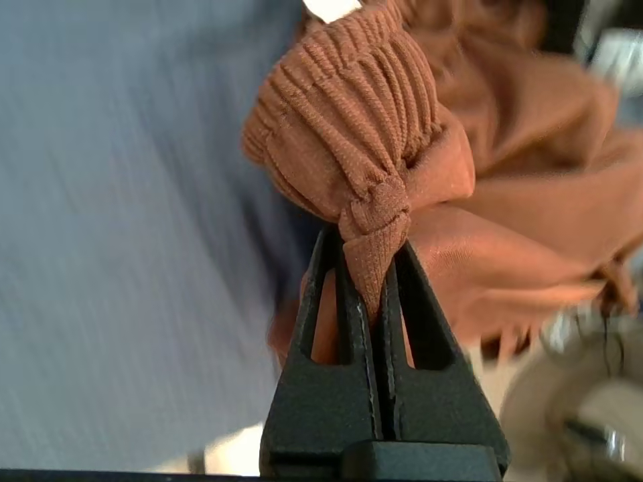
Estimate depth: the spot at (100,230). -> Estimated at 8.2 inches.
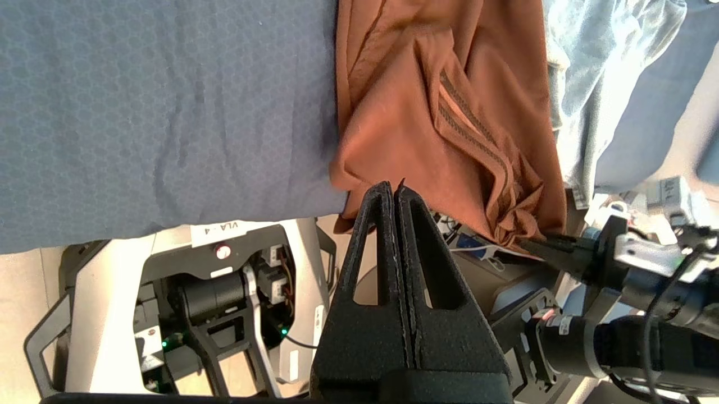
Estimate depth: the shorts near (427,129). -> Estimated at 12.6 inches.
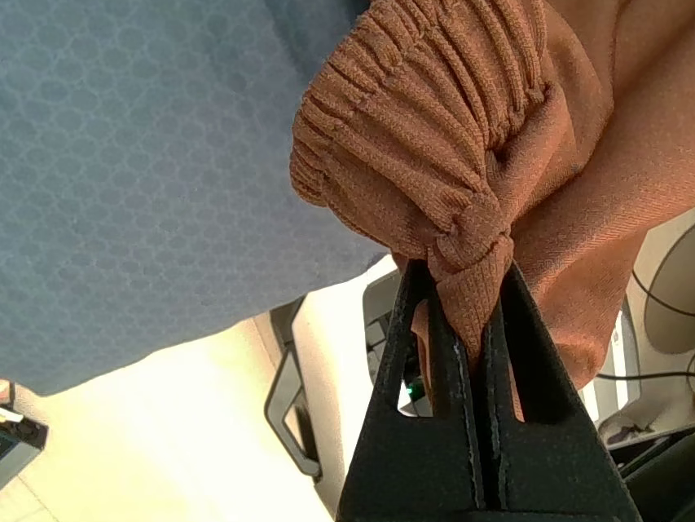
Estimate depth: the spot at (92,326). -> Estimated at 8.6 inches.
